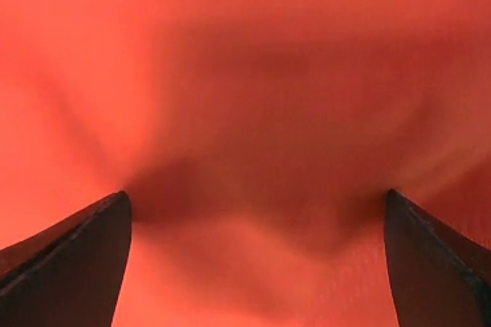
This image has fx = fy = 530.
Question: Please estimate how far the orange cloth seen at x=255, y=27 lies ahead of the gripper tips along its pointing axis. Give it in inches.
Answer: 1.1 inches.

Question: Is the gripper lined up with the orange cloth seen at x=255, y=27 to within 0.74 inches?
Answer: No.

